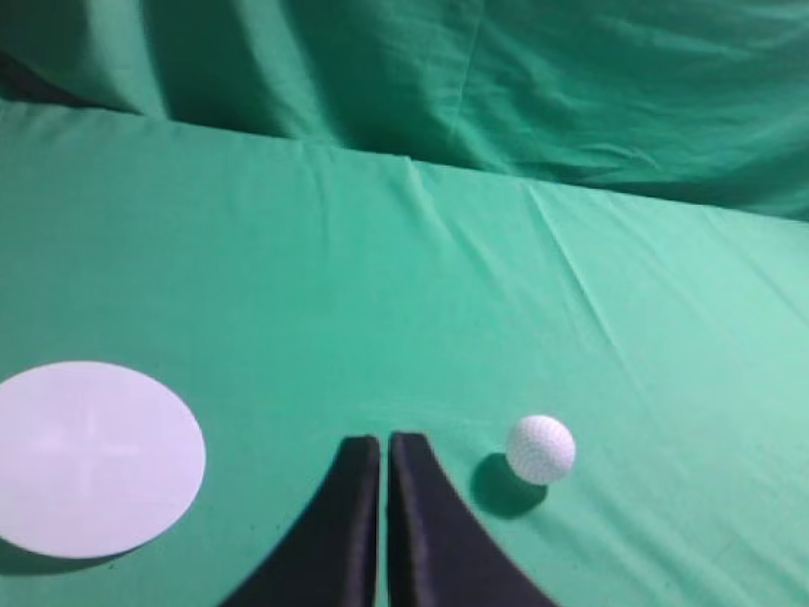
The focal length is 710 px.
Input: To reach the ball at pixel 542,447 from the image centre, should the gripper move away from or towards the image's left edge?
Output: away from
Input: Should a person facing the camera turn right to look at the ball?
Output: no
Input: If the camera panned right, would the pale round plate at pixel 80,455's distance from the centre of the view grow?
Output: yes
